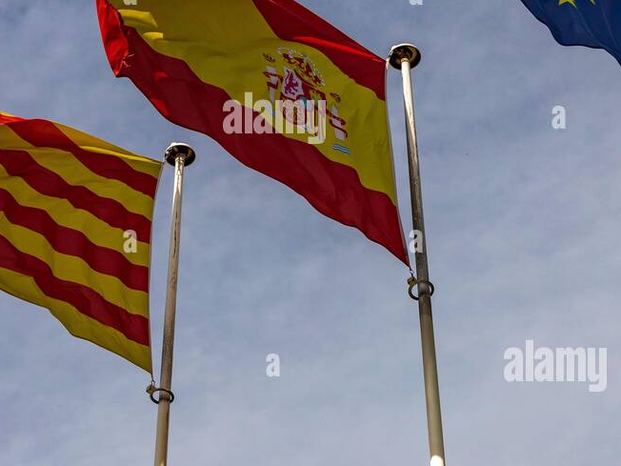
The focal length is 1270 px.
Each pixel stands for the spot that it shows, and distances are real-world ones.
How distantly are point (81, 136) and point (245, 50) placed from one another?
3.28m

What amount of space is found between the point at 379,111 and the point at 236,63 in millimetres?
1950

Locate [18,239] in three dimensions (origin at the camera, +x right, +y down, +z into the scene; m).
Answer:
(-4.00, 0.09, 17.35)

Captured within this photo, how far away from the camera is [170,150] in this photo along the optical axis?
18.2m

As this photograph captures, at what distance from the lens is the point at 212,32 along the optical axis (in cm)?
1626

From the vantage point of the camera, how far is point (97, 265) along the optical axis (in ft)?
57.3

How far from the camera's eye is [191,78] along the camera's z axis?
52.3 feet

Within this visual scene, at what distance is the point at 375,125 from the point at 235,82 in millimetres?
1877

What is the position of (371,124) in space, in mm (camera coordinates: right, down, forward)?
(786, -1391, 16274)

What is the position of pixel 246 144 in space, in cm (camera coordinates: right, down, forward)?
(-79, -109, 1558)

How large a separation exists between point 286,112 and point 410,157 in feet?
5.56

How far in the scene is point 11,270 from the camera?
17.2 m

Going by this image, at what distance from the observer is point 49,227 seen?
17598mm

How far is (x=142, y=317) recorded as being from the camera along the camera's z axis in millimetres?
17141

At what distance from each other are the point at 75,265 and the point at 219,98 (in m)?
3.33

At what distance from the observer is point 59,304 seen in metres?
17.1

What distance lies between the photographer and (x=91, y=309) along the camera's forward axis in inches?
673

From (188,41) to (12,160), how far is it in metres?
3.47
